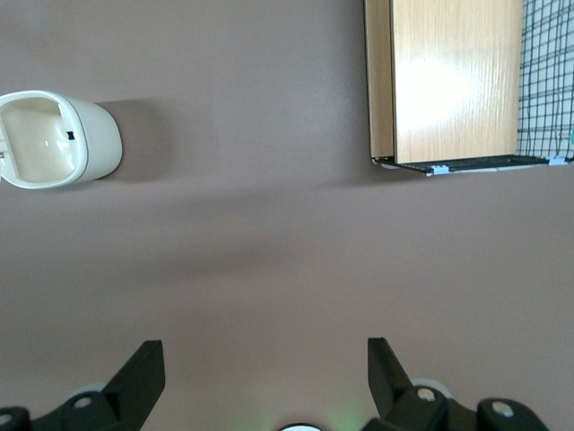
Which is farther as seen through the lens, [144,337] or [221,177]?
[144,337]

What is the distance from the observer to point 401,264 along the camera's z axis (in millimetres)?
643

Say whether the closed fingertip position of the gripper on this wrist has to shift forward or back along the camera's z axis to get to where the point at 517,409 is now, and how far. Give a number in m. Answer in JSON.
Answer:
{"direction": "back", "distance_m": 0.069}

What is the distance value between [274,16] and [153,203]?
1.238 ft

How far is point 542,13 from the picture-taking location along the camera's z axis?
408 mm

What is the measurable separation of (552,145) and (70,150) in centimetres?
64.9

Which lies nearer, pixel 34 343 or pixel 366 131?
pixel 366 131

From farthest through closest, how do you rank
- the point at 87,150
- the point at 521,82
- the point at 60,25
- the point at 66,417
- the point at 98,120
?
the point at 60,25
the point at 98,120
the point at 87,150
the point at 521,82
the point at 66,417

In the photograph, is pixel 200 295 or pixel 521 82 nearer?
pixel 521 82

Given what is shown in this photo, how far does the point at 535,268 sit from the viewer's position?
0.643m

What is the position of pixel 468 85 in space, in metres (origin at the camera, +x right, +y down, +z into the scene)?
(0.232, -0.170, 0.448)

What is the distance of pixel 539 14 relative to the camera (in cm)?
41.3

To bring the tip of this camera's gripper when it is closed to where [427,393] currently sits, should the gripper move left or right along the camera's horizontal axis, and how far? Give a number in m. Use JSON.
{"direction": "right", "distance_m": 0.047}

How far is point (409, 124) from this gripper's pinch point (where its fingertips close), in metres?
0.388

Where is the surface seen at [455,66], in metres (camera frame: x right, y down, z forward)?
(0.213, -0.193, 0.444)

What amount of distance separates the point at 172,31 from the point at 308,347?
61.8 centimetres

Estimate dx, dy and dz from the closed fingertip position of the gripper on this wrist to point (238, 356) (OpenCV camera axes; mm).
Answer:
(-96, 228, 533)

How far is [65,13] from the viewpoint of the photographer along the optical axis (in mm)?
553

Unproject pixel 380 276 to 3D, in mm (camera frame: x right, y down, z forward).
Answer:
(168, 113, 649)

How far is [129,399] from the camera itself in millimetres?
110

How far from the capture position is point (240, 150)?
59.9 centimetres

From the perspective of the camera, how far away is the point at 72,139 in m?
0.470

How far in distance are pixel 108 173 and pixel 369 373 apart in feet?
1.980

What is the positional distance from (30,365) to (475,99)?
928mm

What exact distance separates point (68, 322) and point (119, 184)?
0.303 m

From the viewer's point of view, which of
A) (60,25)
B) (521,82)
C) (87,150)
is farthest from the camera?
(60,25)

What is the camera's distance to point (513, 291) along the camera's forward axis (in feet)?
2.144
